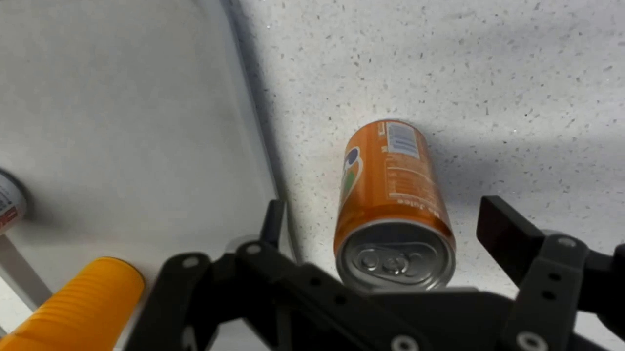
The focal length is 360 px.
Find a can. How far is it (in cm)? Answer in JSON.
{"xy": [393, 235], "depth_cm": 15.7}
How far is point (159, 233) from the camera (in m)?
0.32
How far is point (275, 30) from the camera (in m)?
0.21
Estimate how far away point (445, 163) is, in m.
0.25
